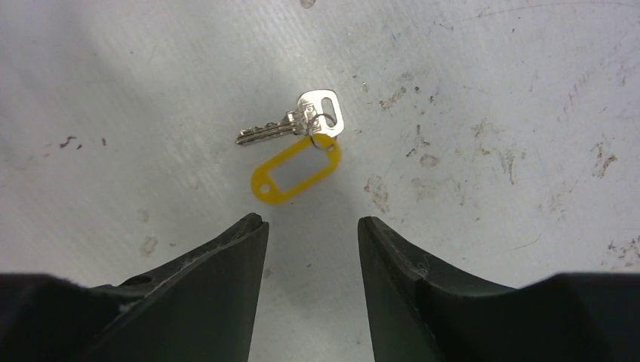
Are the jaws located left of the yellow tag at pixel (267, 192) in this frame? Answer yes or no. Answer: No.
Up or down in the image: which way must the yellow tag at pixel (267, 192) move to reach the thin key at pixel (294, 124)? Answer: Up.
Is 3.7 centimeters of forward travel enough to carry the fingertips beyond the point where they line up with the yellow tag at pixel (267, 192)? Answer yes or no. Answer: Yes.
